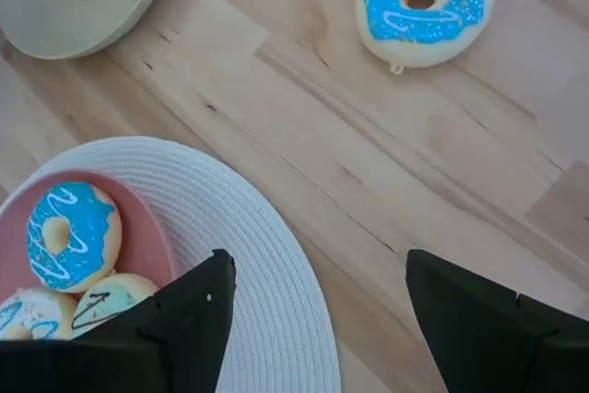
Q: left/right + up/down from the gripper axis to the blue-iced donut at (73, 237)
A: You'd move 16.3 centimetres to the left and 5.7 centimetres down.
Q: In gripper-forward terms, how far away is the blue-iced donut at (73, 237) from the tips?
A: Something like 13.5 centimetres.
